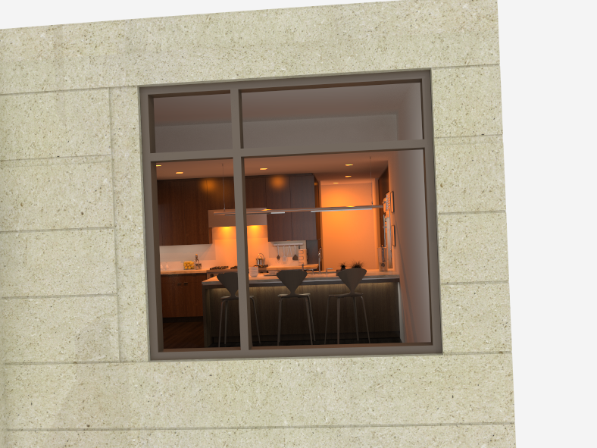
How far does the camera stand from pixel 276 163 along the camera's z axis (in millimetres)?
10172

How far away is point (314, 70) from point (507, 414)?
3014mm

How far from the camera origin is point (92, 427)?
538cm

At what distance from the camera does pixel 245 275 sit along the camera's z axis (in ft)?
17.5

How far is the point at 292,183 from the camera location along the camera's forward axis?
12.2 metres

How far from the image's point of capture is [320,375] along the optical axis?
5203mm

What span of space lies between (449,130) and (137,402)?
324 centimetres

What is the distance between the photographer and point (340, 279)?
9154 mm

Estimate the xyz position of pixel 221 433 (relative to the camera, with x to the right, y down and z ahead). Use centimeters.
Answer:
(-60, 164, 527)

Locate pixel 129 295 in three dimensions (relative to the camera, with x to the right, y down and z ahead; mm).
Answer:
(-1354, 569, 5377)

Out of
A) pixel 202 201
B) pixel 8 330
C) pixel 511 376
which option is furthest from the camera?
pixel 202 201

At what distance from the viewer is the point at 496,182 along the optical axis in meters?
5.10

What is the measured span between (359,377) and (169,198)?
25.9 feet

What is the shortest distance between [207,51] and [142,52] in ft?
1.73

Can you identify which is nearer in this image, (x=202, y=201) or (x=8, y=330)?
(x=8, y=330)

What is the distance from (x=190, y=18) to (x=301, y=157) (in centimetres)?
428

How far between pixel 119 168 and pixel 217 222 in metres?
6.91

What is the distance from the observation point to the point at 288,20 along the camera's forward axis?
523 cm

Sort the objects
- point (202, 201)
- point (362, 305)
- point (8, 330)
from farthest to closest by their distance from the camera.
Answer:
point (202, 201), point (362, 305), point (8, 330)

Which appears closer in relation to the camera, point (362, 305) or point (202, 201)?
point (362, 305)

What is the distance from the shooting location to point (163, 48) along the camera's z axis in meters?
5.32

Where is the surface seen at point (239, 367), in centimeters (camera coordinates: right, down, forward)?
(-47, 112, 526)

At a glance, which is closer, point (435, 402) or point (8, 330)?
point (435, 402)
